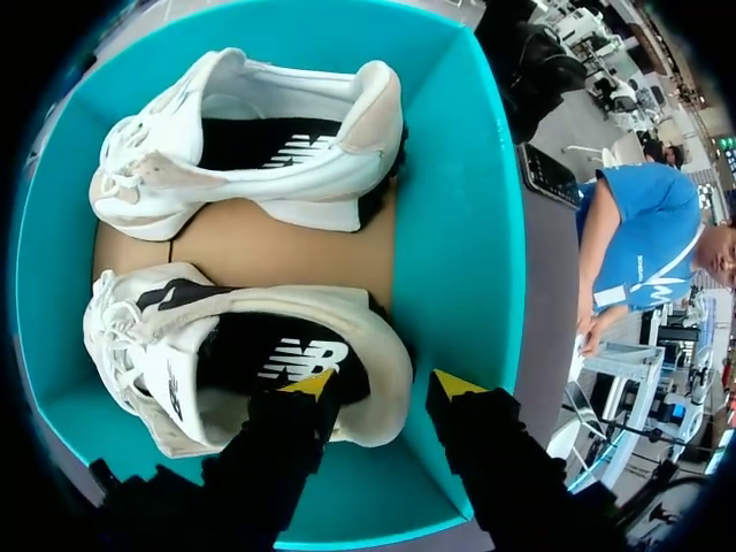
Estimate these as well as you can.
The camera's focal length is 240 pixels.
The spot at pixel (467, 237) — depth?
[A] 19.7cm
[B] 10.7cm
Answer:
[B] 10.7cm
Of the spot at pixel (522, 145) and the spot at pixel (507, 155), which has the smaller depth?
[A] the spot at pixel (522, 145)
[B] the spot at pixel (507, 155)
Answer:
[B] the spot at pixel (507, 155)
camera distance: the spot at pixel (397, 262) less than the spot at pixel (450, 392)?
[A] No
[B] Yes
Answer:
[A] No
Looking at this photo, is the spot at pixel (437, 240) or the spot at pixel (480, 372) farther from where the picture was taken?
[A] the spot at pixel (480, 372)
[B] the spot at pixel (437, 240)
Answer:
[B] the spot at pixel (437, 240)
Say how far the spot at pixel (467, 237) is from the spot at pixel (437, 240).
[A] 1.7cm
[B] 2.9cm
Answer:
[B] 2.9cm
